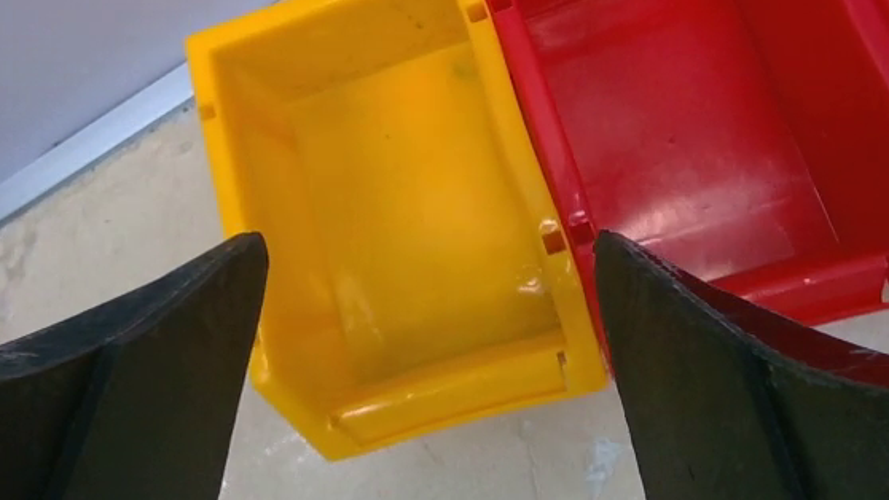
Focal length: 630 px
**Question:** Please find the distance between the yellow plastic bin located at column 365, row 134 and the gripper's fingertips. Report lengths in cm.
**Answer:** 17.0 centimeters

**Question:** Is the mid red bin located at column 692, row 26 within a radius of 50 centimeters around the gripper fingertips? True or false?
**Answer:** true

